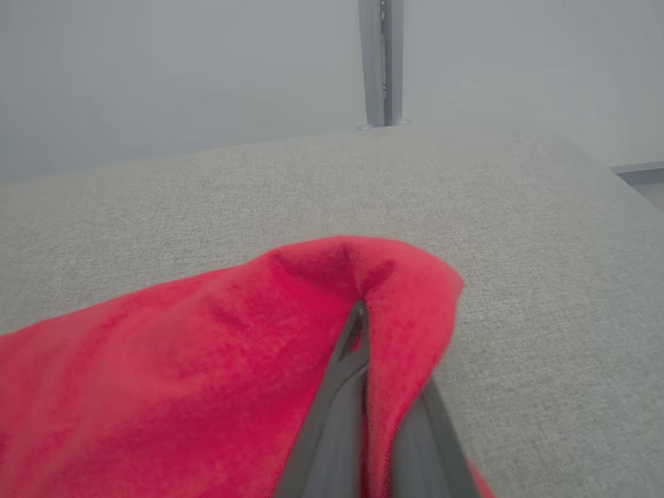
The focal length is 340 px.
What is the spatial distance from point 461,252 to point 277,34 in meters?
0.469

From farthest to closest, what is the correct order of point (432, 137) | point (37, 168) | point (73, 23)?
point (37, 168) → point (73, 23) → point (432, 137)

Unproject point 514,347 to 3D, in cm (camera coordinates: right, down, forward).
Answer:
(8.4, 4.6, 14.9)

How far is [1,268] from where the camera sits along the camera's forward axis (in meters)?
0.227

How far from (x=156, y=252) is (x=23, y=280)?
0.252ft

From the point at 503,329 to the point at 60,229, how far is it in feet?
0.951

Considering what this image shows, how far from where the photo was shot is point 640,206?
21.3 centimetres

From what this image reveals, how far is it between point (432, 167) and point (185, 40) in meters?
0.441

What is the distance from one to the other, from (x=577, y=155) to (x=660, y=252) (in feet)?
0.397

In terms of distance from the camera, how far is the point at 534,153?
273 mm

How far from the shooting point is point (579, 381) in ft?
0.443

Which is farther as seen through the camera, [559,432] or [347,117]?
[347,117]

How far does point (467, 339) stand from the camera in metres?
0.155

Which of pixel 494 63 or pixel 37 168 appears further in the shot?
pixel 37 168

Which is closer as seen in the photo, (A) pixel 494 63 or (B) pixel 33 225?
(B) pixel 33 225

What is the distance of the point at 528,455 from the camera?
0.120m

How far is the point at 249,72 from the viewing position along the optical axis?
53.8 centimetres

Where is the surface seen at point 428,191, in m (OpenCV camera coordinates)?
(0.070, -0.042, 0.241)

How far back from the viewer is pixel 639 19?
473 millimetres

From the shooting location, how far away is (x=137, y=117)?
0.579 m

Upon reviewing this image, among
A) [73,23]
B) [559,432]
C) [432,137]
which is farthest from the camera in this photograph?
[73,23]

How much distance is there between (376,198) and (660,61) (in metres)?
0.670

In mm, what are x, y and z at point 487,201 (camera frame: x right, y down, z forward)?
(108, -33, 227)
